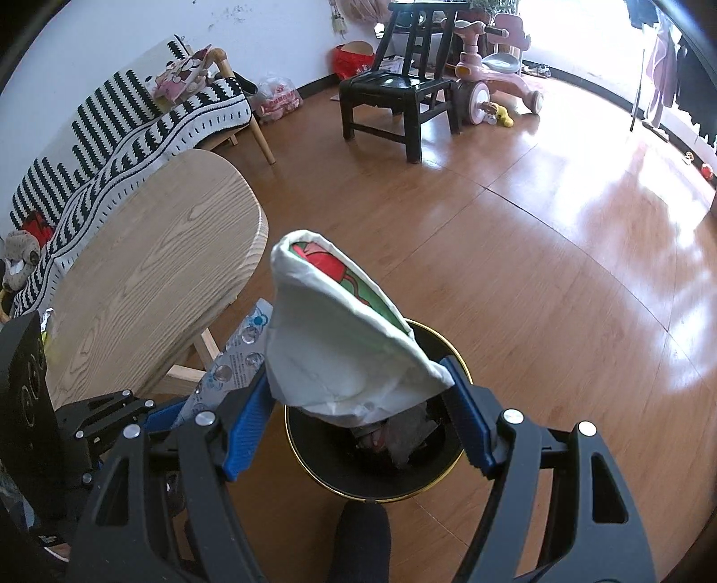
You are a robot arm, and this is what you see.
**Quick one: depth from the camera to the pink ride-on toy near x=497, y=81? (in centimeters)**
approximately 93.5 centimeters

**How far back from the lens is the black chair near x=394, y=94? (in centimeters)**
approximately 77.4 centimeters

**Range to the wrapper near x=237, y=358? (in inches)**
approximately 6.1 inches

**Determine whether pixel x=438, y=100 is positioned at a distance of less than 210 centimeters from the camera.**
yes

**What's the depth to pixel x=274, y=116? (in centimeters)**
approximately 145.3 centimeters

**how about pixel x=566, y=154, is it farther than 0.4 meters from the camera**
yes

